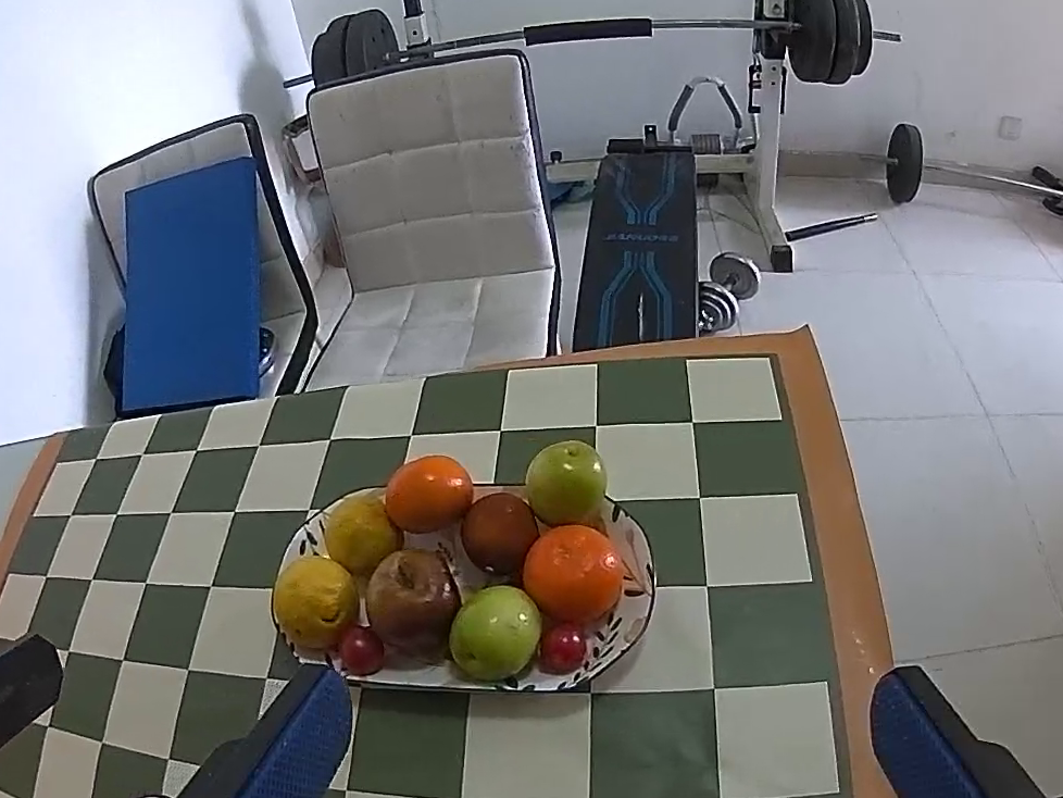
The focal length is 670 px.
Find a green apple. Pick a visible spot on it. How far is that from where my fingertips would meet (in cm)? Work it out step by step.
Where the fingertips would meet: pixel (613, 668), depth ≈ 12.9 cm
Green apple: pixel (567, 478), depth ≈ 42.4 cm
Forward = object depth - fingertip depth = 42.4 - 12.9 = 29.5 cm
Right of the fingertips ≈ -2.6 cm
Down from the fingertips ≈ -4.0 cm
Straight-line distance = √(forward² + right² + down²) = √(29.5² + (-2.6)² + (-4.0)²) = 29.9 cm
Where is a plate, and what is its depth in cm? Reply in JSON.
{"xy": [610, 636], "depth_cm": 41.7}
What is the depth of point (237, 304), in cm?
96.9
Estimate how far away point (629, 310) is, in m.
1.524
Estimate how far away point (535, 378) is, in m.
0.579
